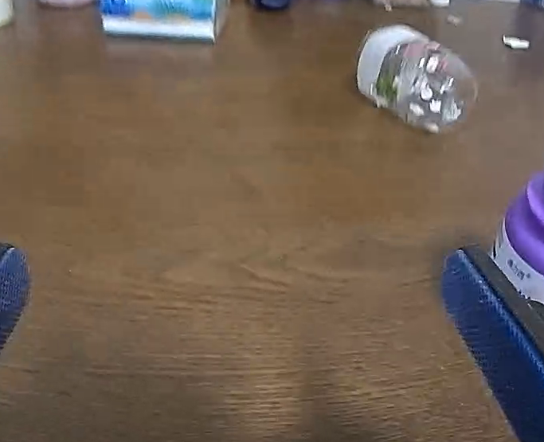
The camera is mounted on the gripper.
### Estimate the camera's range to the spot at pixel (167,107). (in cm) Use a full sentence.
The camera is separated from the spot at pixel (167,107) by 40.1 cm.

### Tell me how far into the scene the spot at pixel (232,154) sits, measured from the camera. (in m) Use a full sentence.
Along the camera's viewing axis, the spot at pixel (232,154) is 0.354 m out.

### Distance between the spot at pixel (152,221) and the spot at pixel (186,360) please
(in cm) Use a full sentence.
The estimated distance from the spot at pixel (186,360) to the spot at pixel (152,221) is 10.1 cm.

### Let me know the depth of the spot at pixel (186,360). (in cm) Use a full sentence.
In this image, the depth of the spot at pixel (186,360) is roughly 22.5 cm.

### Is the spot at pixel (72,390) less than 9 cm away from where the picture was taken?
no

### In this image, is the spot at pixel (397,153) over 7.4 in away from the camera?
yes

